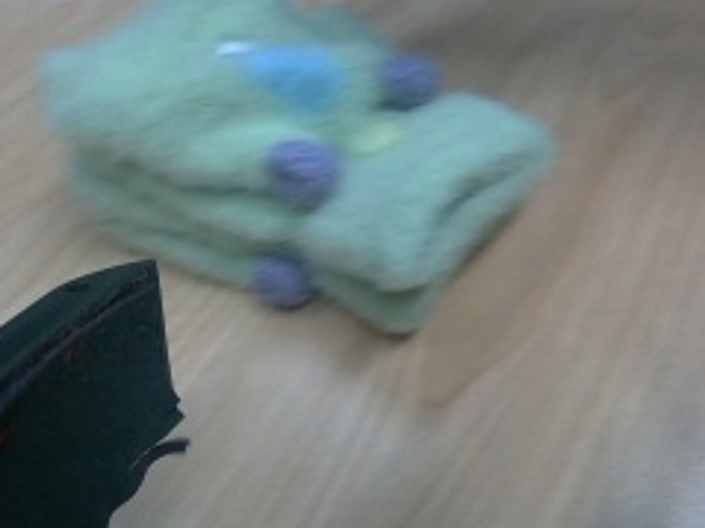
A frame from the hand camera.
> Can the hand, opened 3cm, get around the purple bobble @ <302, 163>? (yes/no)
yes
